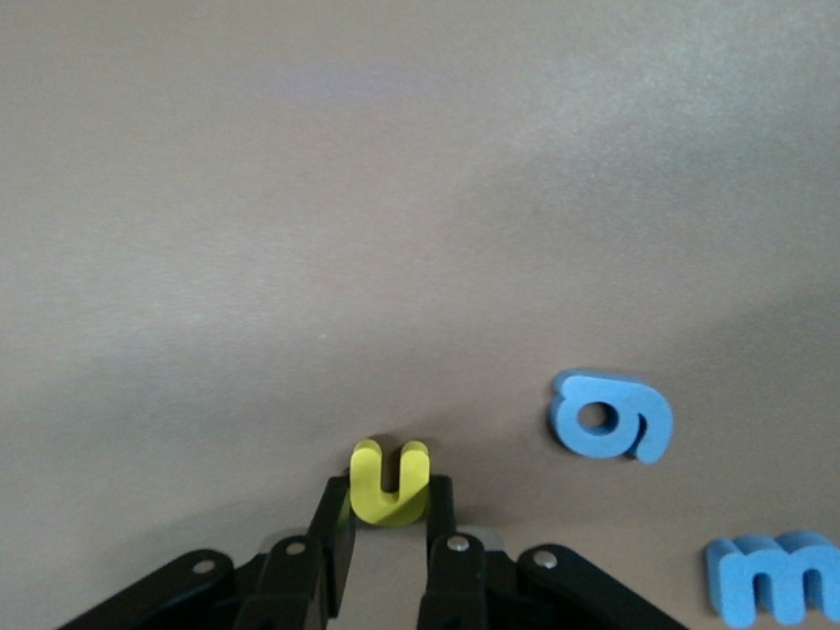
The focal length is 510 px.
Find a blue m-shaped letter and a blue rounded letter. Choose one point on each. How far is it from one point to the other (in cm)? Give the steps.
Blue m-shaped letter: pixel (776, 578), depth ~ 14.9 cm
Blue rounded letter: pixel (613, 415), depth ~ 15.1 cm
Offset in the image plane ~ 6.8 cm
Depth offset = 15.1 - 14.9 = 0.2 cm
Distance = sqrt(offset in the image plane**2 + depth offset**2) = sqrt(6.8**2 + 0.2**2) = 6.8 cm
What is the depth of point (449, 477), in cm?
15.6
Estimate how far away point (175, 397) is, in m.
0.16
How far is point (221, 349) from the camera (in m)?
0.16
